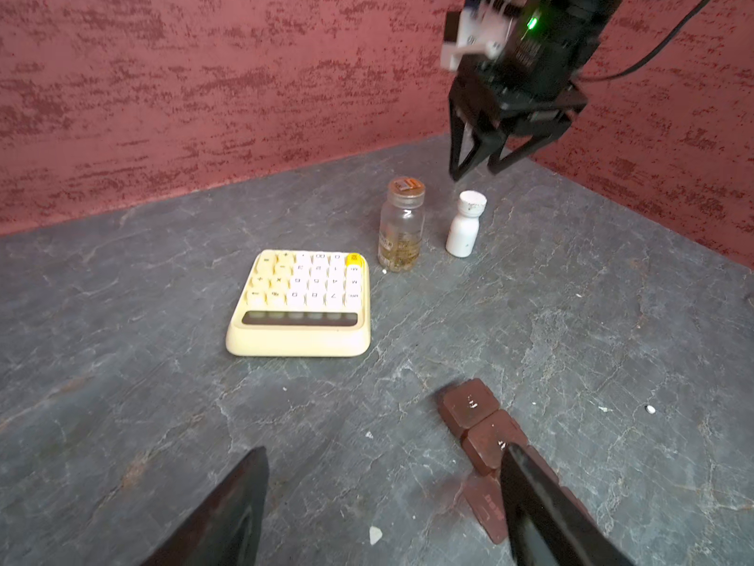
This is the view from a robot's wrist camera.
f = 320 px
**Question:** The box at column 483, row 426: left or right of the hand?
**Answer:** Right.

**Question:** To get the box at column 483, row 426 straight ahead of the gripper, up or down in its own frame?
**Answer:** Down.

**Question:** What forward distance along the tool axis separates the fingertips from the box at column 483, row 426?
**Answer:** 10.5 centimetres.

